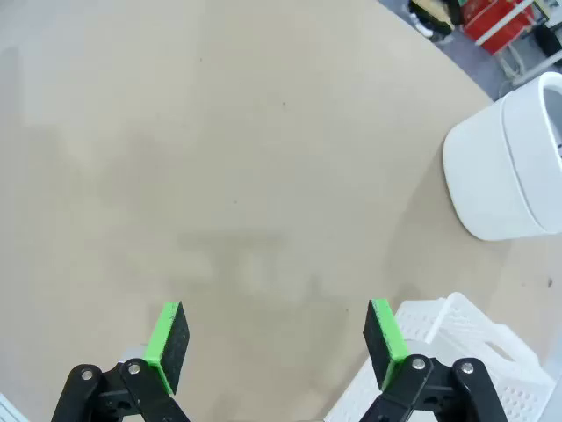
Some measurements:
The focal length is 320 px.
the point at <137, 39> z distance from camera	251 millimetres
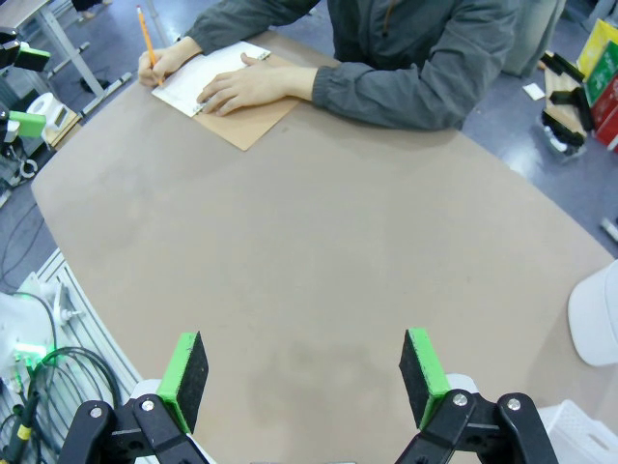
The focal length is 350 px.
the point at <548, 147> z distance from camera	1539 millimetres
